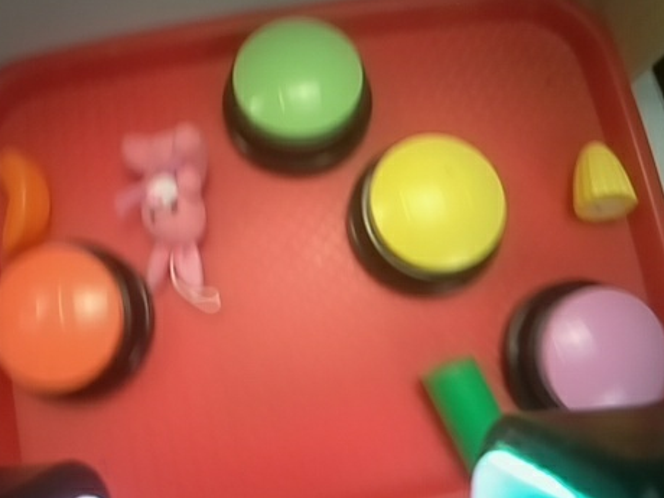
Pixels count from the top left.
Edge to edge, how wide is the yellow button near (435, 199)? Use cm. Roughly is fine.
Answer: 7 cm.
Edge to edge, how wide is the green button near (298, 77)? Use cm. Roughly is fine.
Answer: 7 cm.
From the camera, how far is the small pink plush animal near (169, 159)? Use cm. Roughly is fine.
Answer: 25 cm.
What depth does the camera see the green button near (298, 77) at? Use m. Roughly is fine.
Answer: 0.25 m.
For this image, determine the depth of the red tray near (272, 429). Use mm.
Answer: 262 mm.
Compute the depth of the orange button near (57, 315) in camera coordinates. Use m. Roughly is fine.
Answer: 0.24 m.
